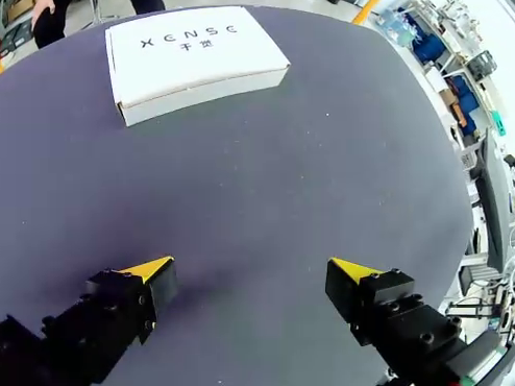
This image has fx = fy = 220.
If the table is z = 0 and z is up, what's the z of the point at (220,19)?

Measured up from the table, the point at (220,19) is at 4.5 centimetres.

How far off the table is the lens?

The camera is 20.1 centimetres above the table.

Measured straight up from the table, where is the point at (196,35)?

Relative to the table, the height of the point at (196,35) is 4.5 centimetres.

